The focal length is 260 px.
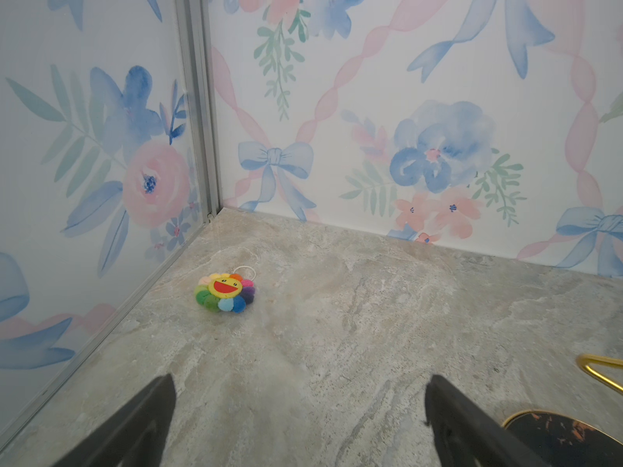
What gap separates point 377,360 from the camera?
0.281m

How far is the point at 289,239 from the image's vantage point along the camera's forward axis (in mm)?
443

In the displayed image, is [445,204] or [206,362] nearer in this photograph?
[206,362]

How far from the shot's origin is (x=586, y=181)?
43.1 centimetres

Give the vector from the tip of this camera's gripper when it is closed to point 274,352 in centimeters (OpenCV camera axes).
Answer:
(-3.4, 6.5, 18.1)

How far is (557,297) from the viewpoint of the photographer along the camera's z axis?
404mm

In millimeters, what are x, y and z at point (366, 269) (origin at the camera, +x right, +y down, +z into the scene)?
(83, 52, 403)

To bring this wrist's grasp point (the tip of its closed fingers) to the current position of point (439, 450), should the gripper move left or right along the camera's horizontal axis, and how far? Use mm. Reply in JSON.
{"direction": "right", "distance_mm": 47}

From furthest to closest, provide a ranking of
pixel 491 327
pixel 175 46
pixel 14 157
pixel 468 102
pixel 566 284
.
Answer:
pixel 566 284, pixel 468 102, pixel 175 46, pixel 491 327, pixel 14 157

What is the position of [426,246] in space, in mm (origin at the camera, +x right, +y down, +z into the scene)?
(201, 23, 473)

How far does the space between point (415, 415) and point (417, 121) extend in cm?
37.7

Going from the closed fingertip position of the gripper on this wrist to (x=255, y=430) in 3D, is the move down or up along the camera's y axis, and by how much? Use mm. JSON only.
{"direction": "down", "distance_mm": 101}

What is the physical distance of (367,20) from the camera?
1.236 ft

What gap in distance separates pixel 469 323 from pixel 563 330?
0.124 meters

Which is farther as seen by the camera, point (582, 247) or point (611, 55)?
point (582, 247)

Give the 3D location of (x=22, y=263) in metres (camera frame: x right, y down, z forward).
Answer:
(-0.260, 0.025, 0.222)

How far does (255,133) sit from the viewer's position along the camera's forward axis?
470mm

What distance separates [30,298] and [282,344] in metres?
0.245

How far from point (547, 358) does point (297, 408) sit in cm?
29.5

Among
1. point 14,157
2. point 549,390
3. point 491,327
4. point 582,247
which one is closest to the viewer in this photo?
point 14,157

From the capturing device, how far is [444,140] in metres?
0.433

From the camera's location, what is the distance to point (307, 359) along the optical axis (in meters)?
0.271

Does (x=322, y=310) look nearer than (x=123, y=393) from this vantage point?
No

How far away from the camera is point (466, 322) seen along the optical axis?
0.340 meters

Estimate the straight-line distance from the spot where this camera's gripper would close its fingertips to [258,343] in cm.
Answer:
20.2

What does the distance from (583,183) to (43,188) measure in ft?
2.303

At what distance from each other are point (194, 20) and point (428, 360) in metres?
0.523
